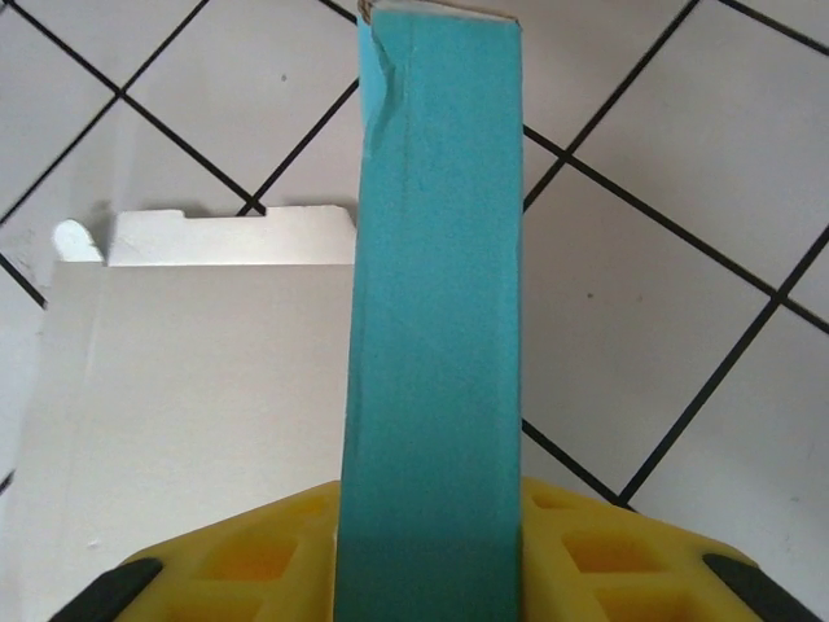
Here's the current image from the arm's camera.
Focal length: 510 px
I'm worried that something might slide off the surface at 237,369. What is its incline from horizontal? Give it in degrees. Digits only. 0
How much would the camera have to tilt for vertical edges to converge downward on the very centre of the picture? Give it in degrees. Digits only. 15
